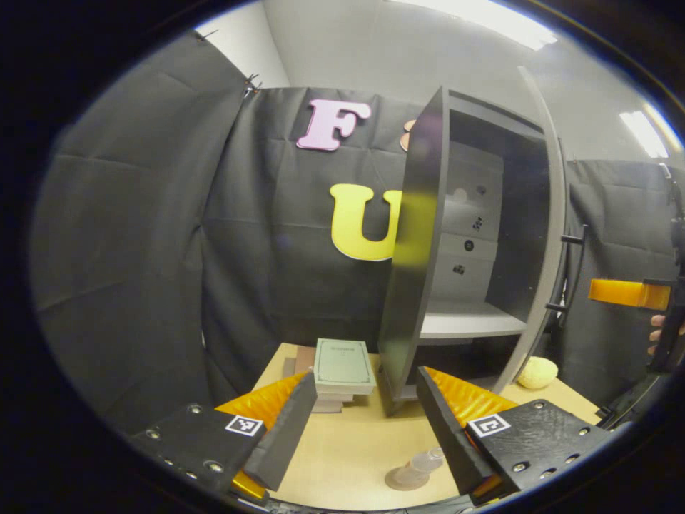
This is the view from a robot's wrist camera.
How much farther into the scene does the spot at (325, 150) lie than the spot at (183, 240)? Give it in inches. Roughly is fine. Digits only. 7
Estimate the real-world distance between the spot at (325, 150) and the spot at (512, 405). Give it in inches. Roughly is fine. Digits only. 39
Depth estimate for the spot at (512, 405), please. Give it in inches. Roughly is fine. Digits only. 3
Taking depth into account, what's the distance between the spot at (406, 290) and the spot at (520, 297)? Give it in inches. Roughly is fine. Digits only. 15
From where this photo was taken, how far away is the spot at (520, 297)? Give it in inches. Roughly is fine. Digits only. 20
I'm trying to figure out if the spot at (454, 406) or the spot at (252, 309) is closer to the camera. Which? spot at (454, 406)
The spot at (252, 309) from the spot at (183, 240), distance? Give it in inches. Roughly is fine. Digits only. 16
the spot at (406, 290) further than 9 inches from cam Yes.
